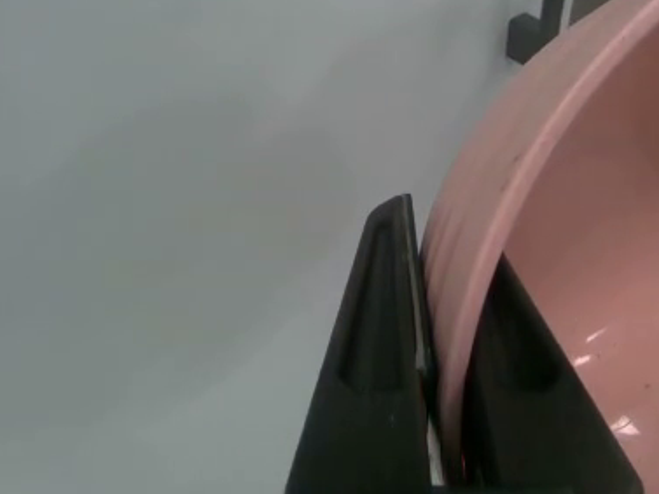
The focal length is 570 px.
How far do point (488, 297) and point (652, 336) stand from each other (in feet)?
0.281

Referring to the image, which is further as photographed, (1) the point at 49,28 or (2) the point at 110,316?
(2) the point at 110,316

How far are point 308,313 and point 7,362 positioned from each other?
0.149m

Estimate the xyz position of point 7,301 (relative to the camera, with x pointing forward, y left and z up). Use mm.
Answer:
(226, 120, -20)

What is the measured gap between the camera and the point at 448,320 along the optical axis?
0.259 feet

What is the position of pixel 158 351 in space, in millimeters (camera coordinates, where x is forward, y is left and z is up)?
(289, 83, -51)

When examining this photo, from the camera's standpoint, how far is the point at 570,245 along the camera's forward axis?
13.6 cm

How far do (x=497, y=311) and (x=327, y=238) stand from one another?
0.702 ft

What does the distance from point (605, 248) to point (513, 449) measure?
9.1 cm

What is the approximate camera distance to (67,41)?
0.570ft

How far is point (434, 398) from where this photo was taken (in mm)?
80

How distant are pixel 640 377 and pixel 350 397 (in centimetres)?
10.7

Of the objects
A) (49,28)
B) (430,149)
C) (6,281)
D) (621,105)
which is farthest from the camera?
(430,149)

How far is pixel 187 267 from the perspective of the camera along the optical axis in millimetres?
262

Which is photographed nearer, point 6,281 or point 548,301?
point 548,301

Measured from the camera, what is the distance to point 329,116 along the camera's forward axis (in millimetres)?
243

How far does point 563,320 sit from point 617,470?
0.278 feet

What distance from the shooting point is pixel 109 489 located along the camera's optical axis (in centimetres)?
35.3

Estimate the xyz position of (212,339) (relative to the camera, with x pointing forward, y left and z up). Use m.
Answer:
(0.305, 0.060, -0.048)

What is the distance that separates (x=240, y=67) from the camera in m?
0.206

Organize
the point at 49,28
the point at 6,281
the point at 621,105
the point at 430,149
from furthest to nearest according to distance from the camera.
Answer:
the point at 430,149, the point at 6,281, the point at 49,28, the point at 621,105

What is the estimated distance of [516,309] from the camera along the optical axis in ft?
0.274

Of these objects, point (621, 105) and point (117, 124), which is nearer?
point (621, 105)
